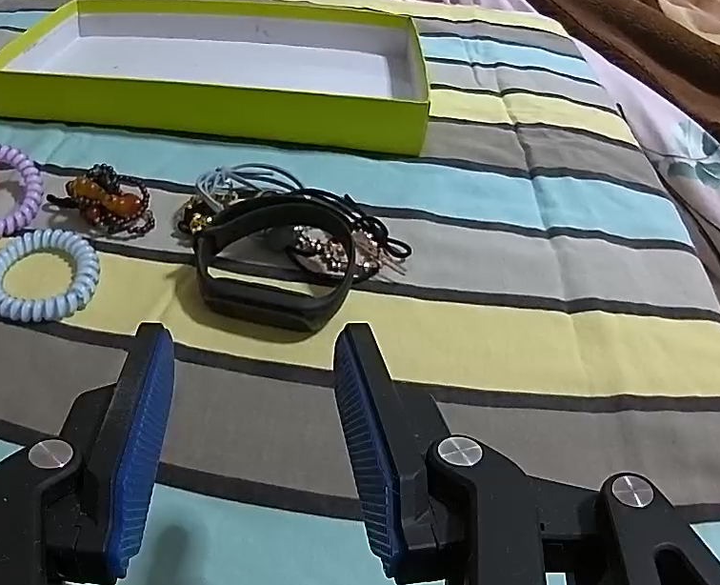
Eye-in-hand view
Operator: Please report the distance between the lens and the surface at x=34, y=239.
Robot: Approx. 23.6 cm.
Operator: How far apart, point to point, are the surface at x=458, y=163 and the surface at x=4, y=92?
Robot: Approx. 28.3 cm.
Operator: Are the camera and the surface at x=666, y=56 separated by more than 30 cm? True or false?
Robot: True.
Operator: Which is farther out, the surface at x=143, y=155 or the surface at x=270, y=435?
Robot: The surface at x=143, y=155.
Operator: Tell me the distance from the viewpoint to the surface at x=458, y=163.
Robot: Approx. 32.9 cm.
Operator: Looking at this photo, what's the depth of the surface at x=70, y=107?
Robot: Approx. 30.7 cm.
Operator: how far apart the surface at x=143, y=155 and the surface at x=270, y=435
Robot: Approx. 18.7 cm.
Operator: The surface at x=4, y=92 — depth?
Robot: Approx. 30.0 cm.
